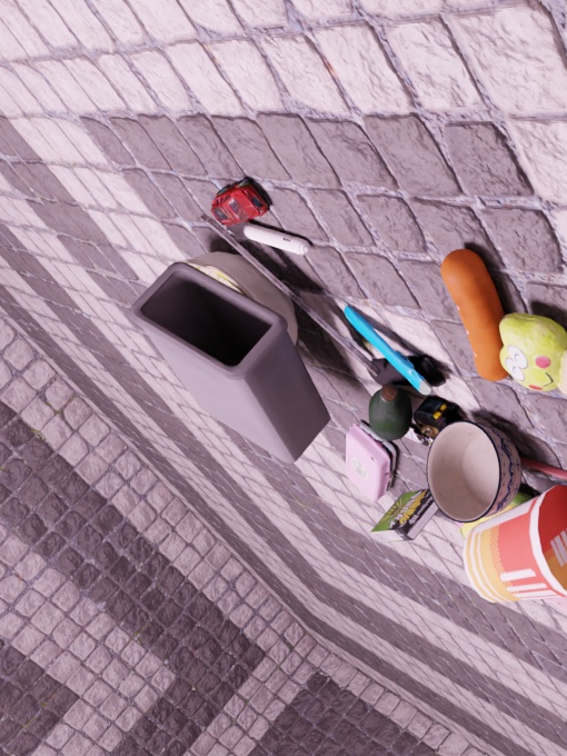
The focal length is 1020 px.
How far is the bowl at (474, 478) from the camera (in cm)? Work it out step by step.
Opposite edges: (469, 420), (469, 523)
True span ≈ 11.6 cm
Apparent span = 523 - 420 = 103 px
Depth = focal length · true span / apparent span = 1020 · 11.6 / 103 = 114.9 cm
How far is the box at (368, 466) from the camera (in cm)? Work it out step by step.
Opposite edges: (367, 424), (367, 500)
True span ≈ 11.4 cm
Apparent span = 500 - 424 = 76 px
Depth = focal length · true span / apparent span = 1020 · 11.4 / 76 = 153.0 cm
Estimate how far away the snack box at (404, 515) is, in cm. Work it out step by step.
Opposite edges: (427, 489), (382, 541)
True span ≈ 10.3 cm
Apparent span = √((427 - 382)² + (541 - 489)²) = 69 px
Depth = focal length · true span / apparent span = 1020 · 10.3 / 69 = 152.3 cm
